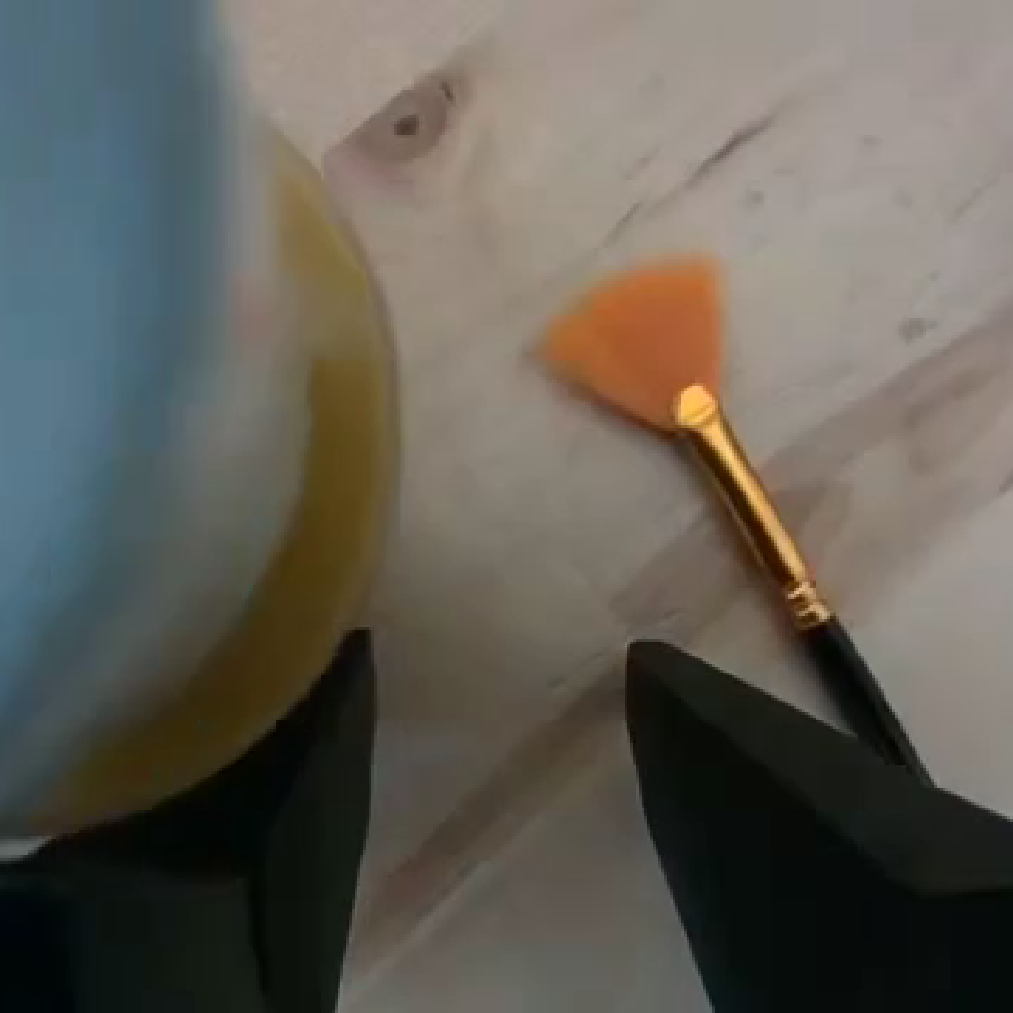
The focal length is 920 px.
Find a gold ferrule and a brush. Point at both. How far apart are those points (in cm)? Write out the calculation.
Gold ferrule: at (702, 420), depth ≈ 10.3 cm
Brush: at (631, 347), depth ≈ 10.3 cm
Offset across the image ≈ 1.1 cm
Depth offset = 10.3 - 10.3 = 0.0 cm
Distance = sqrt(offset across the image^2 + depth offset^2) = sqrt(1.1^2 + 0.0^2) = 1.1 cm
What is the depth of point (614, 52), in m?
0.10
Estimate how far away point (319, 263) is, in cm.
10.1
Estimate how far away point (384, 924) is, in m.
0.10
